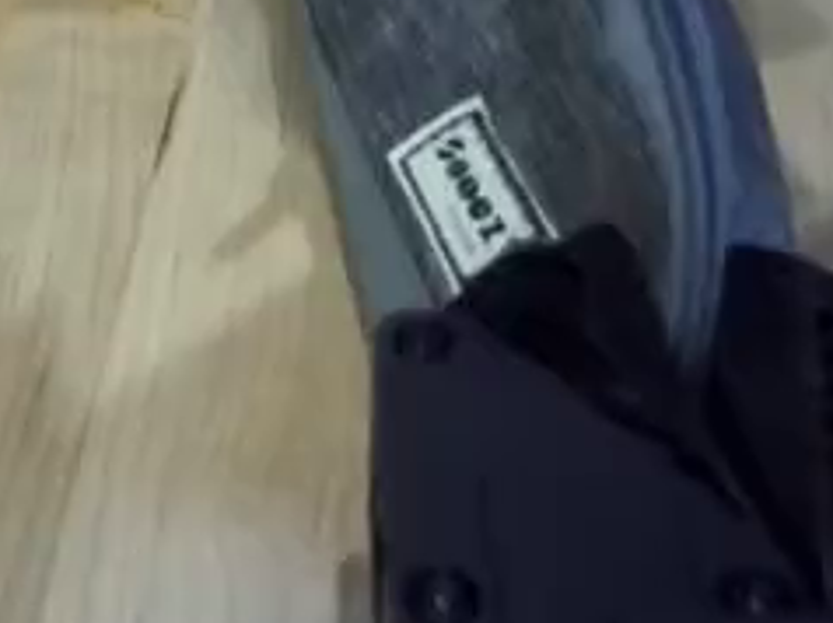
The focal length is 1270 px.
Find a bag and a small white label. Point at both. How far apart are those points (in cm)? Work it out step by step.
Bag: pixel (526, 50), depth ~ 22.0 cm
Small white label: pixel (481, 218), depth ~ 22.0 cm
Gap in the image plane ~ 3.0 cm
Depth gap = 22.0 - 22.0 = 0.0 cm
Distance = sqrt(gap in the image plane**2 + depth gap**2) = sqrt(3.0**2 + 0.0**2) = 3.0 cm
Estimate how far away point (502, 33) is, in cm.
22.4
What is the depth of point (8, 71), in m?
0.300
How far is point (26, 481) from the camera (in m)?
0.233
